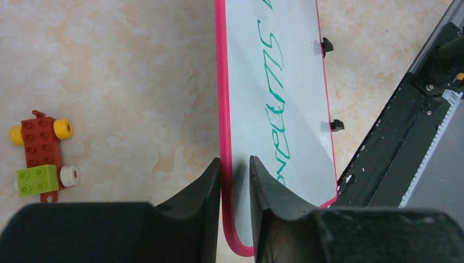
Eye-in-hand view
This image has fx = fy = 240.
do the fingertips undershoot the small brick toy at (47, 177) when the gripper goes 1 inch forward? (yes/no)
Yes.
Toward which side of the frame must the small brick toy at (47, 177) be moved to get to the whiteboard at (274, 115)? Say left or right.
Right.
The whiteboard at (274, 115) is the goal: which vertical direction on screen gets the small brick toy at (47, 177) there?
Up.
